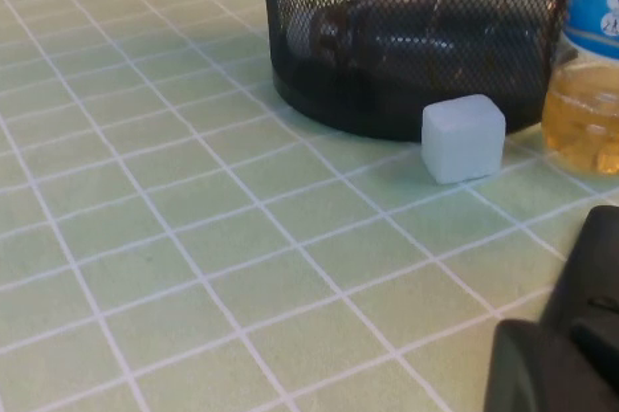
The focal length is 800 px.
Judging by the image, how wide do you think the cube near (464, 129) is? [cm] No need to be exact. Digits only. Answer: 4
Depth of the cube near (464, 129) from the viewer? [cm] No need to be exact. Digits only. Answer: 38
